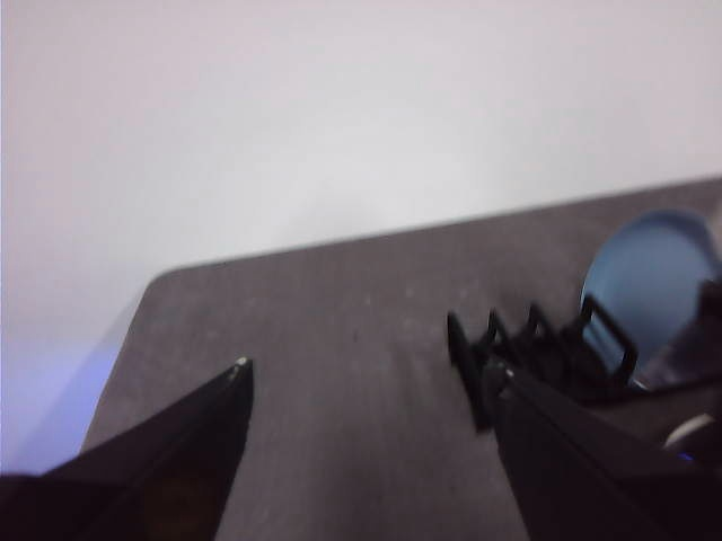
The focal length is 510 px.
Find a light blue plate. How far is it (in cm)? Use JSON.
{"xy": [645, 275], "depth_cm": 60.0}
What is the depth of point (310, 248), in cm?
94.2
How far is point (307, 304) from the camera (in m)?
0.798
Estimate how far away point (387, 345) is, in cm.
70.1
